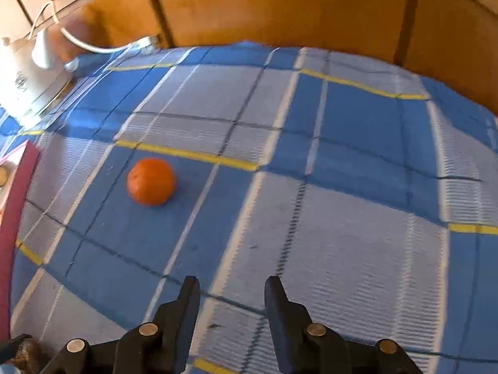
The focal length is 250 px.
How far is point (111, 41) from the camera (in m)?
0.358
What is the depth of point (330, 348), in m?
0.067
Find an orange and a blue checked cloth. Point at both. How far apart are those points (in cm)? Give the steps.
Orange: at (151, 182), depth ≈ 17.8 cm
Blue checked cloth: at (401, 213), depth ≈ 16.2 cm
Gap in the image plane ≈ 19.8 cm
Depth gap = 17.8 - 16.2 = 1.6 cm
Total distance = √(gap in the image plane² + depth gap²) = √(19.8² + 1.6²) = 19.9 cm
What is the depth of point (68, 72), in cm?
34.4
